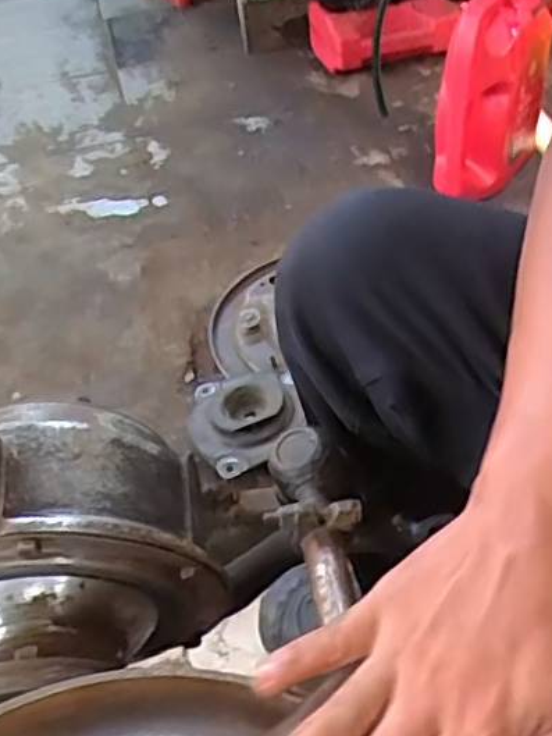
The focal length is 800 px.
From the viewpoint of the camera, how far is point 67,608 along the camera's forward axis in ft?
1.359

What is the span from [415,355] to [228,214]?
2.800ft

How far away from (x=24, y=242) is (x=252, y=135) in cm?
43.4

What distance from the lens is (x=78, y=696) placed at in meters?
0.353

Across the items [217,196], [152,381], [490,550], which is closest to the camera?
[490,550]

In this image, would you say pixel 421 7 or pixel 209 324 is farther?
pixel 421 7

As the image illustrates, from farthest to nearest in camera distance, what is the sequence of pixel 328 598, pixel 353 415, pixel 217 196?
pixel 217 196 > pixel 353 415 > pixel 328 598

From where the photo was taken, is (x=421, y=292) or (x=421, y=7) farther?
(x=421, y=7)

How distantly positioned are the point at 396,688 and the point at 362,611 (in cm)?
3.7

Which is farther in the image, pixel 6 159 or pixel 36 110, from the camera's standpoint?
pixel 36 110

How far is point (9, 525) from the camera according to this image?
381 mm

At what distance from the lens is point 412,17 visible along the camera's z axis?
1.367 metres

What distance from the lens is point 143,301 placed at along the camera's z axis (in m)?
1.070

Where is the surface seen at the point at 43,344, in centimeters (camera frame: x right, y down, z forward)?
(-30.8, -3.2, 107.1)

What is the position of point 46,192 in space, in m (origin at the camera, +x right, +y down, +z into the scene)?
(-0.363, -0.277, 1.273)

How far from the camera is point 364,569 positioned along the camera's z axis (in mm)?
462

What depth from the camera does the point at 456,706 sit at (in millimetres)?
297

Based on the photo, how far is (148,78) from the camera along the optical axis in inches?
61.39

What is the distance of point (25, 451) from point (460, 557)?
22.8cm

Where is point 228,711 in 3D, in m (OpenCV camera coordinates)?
(-0.020, 0.147, 0.347)

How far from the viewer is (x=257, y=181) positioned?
128.9cm

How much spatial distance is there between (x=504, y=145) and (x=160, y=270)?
1.702ft

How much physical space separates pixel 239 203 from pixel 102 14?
82.8 cm
